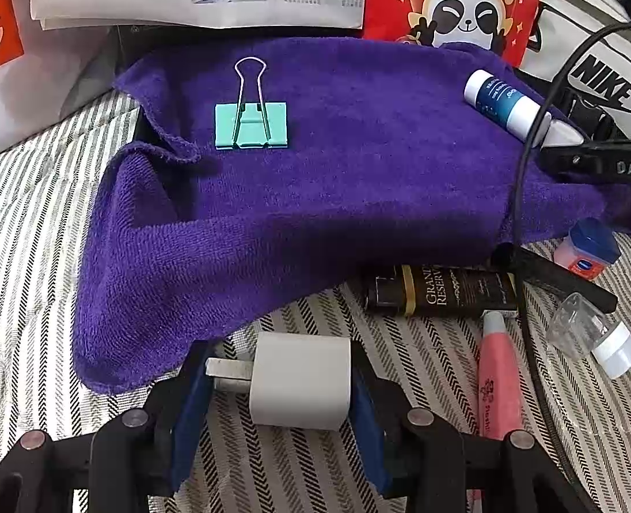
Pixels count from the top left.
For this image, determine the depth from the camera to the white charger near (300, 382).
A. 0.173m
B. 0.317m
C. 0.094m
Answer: C. 0.094m
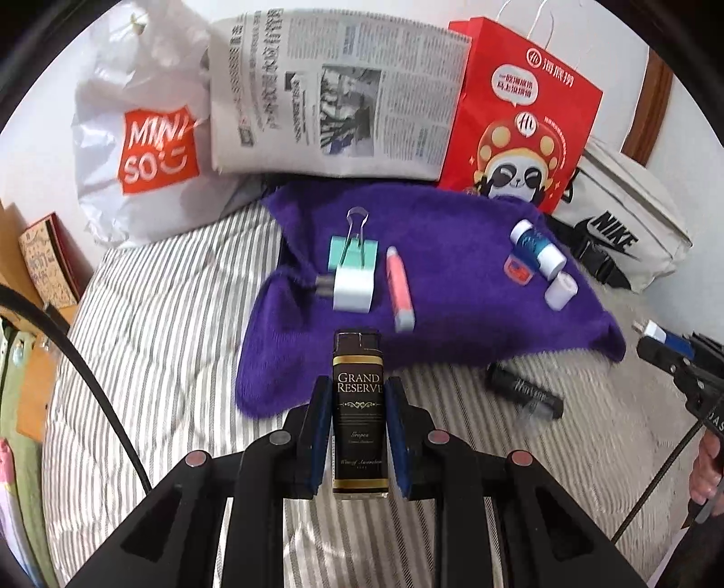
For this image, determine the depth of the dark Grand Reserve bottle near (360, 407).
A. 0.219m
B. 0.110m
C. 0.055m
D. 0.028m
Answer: B. 0.110m
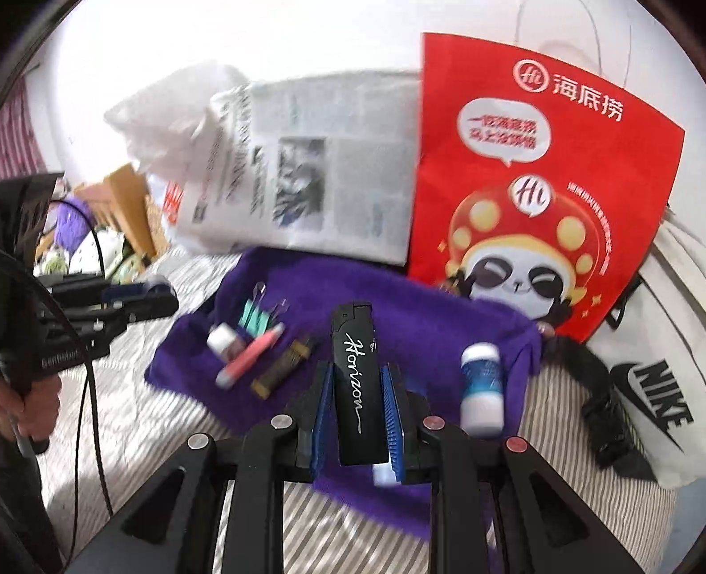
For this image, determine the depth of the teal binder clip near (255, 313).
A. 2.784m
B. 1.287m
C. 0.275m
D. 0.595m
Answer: C. 0.275m
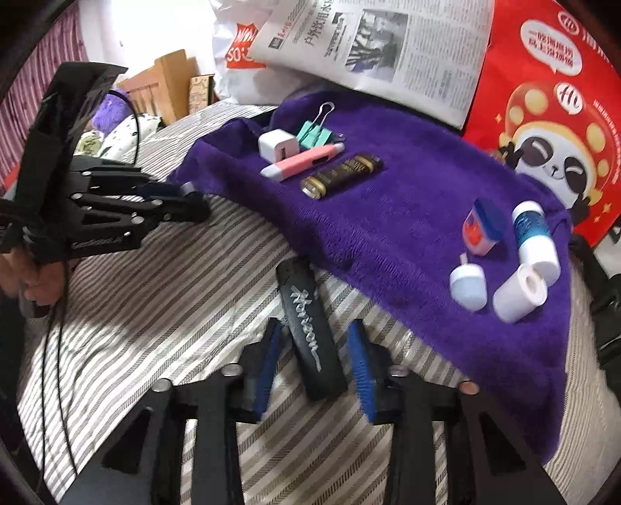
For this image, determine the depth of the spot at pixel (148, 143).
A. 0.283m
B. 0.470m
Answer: A. 0.283m
